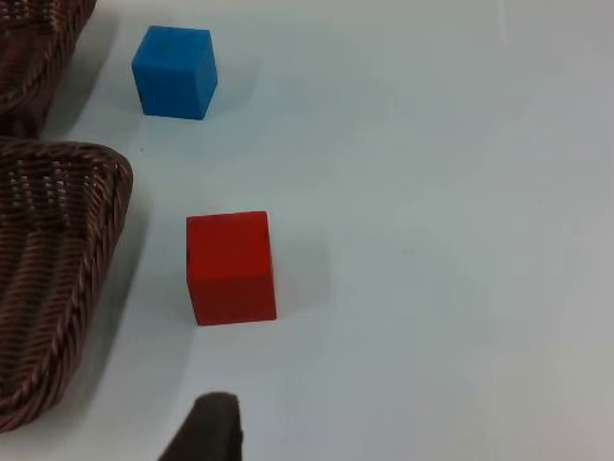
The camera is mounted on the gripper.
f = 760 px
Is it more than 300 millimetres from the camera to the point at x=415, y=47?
yes
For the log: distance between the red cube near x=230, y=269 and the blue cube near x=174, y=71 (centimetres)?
roughly 19.3 centimetres
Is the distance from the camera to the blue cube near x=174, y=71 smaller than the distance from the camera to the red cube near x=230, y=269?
no
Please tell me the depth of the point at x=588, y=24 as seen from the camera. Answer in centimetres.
Approximately 65.4 centimetres.
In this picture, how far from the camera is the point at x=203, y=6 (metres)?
Around 0.691 metres.
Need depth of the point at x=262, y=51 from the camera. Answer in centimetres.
64.5 centimetres.
